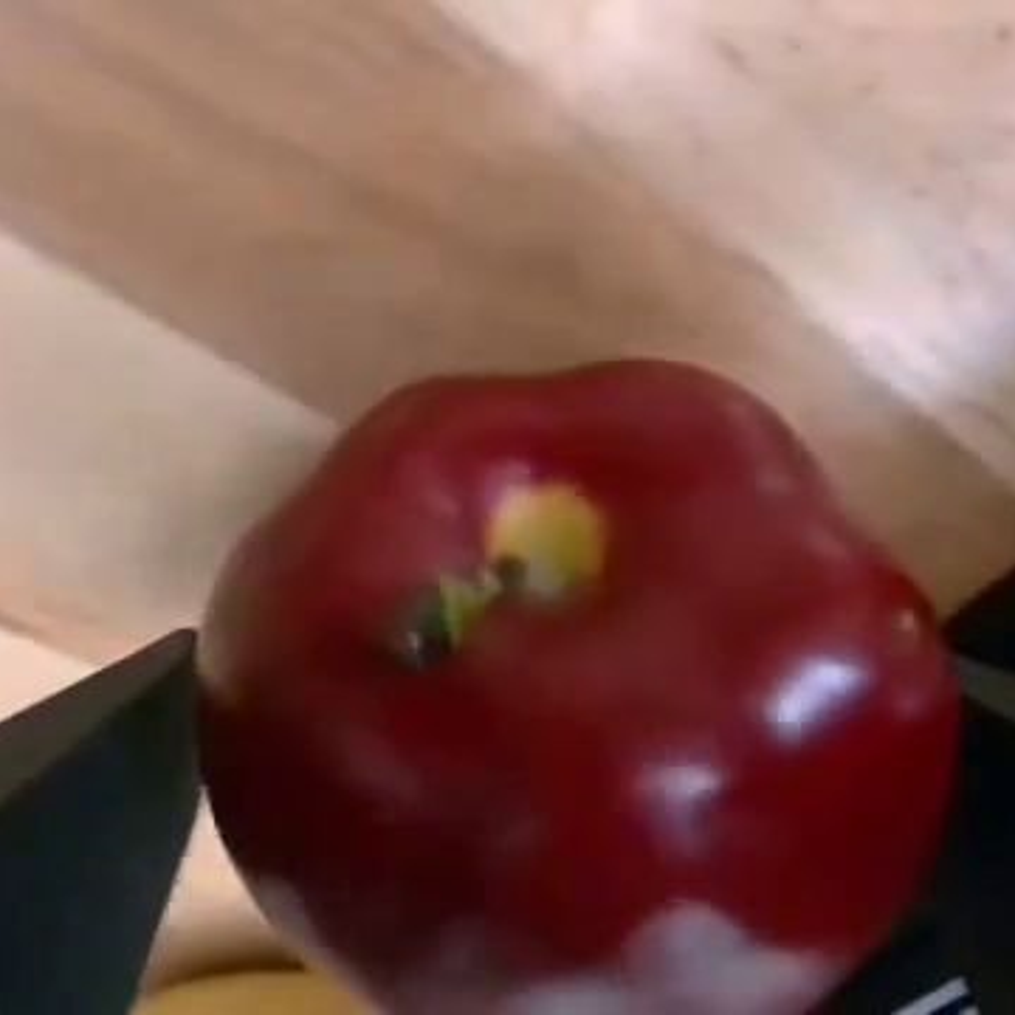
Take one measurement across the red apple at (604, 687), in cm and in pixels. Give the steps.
True span ≈ 6.7 cm
Opposite edges: (204, 687), (957, 687)
Span in pixels = 957 − 204 = 753 px
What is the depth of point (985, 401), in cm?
11.7
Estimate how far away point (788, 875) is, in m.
0.07
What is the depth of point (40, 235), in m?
0.09
